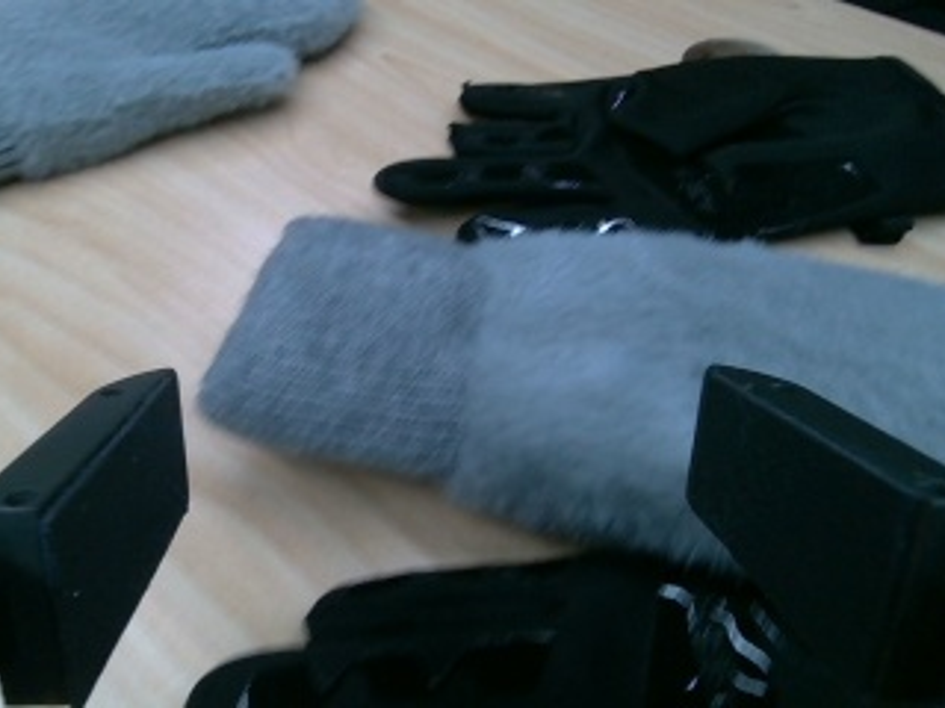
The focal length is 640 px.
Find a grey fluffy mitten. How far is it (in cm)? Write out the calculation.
Position in the image: (482, 367)
Edge pixels: (590, 541), (631, 234)
Size in the image = sqrt((631 - 590)^2 + (541 - 234)^2) = 310 px
Actual size ≈ 8.2 cm
Distance = focal length * actual size / size in the image = 640 * 8.2 / 310 = 16.9 cm
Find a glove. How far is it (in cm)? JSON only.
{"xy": [1, 95], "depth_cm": 23.2}
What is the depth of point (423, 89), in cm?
27.7
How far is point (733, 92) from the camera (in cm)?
24.5
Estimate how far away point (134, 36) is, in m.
0.25
